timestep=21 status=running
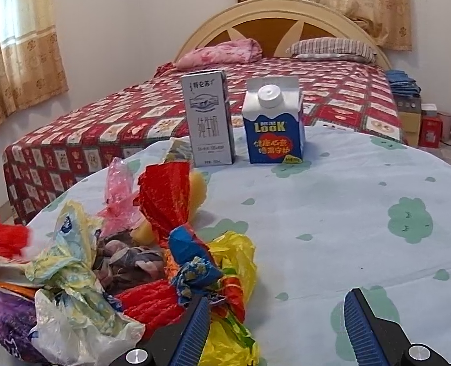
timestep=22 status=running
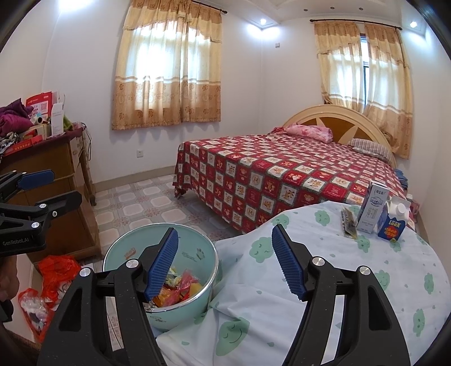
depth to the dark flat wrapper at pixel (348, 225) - 13.5 inches
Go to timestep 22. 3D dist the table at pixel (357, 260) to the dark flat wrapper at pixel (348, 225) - 4.3 inches
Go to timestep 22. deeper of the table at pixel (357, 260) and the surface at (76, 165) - The surface at (76, 165)
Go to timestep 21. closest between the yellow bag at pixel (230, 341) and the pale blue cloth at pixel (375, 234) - The yellow bag
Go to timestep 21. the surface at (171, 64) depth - 95.0 inches
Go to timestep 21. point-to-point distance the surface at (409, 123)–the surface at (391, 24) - 33.1 inches
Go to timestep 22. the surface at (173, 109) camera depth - 78.8 inches
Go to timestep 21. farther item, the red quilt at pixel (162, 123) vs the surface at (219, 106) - The red quilt at pixel (162, 123)
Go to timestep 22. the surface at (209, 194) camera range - 50.0 inches
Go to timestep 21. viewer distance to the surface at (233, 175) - 14.6 inches
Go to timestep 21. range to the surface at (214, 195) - 13.3 inches
